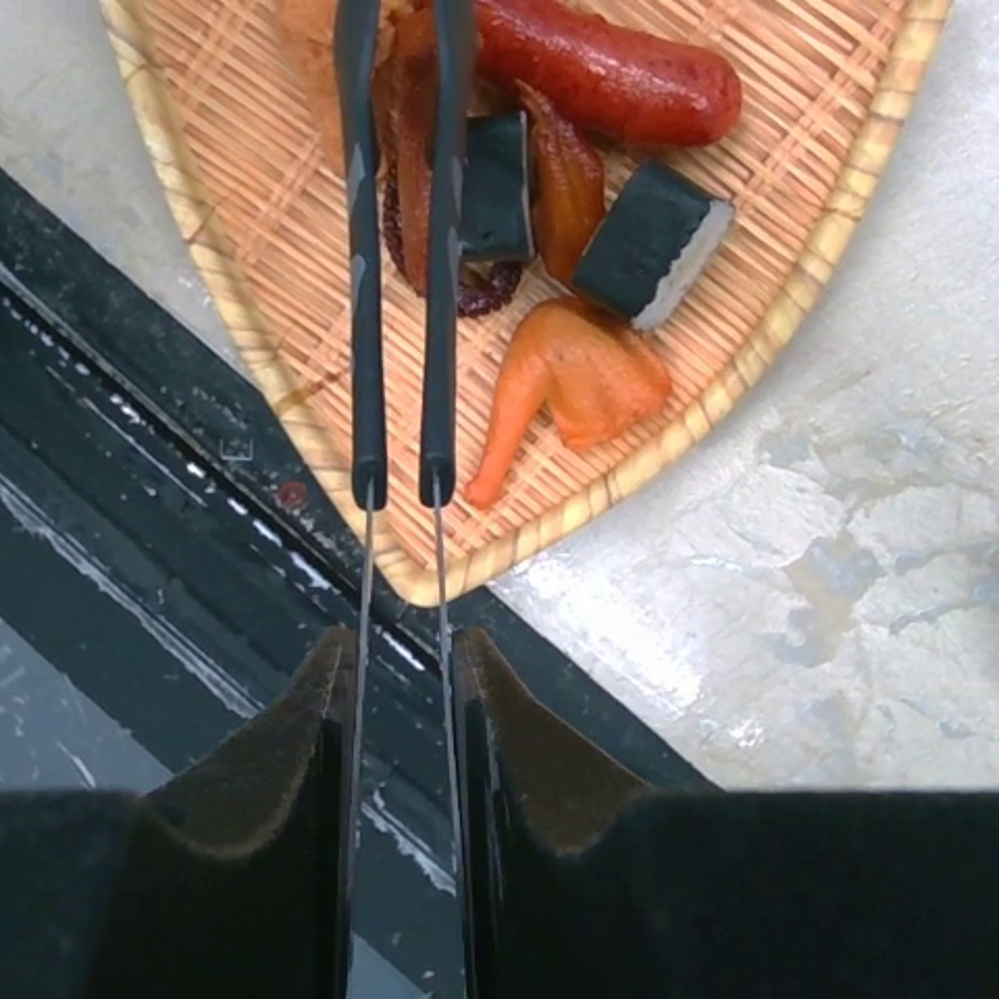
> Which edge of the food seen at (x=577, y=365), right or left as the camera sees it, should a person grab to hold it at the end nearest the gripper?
left
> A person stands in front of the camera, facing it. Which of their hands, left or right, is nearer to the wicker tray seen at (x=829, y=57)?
left
